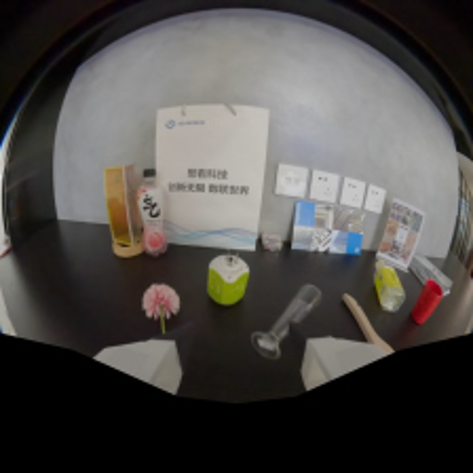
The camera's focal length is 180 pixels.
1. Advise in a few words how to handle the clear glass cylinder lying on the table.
Grip gently; it may break
2. Looking at the object at (226, 279), how wide is it? In centimetres, please. Reply in plain English.
The breadth of the object at (226, 279) is about 6.4 centimeters.
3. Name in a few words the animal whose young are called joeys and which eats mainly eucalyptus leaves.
The koala
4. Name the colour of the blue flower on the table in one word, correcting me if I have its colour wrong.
Pink
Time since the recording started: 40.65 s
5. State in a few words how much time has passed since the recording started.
40.65 seconds
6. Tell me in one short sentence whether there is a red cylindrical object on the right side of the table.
Yes, a red cylinder is on the right side.
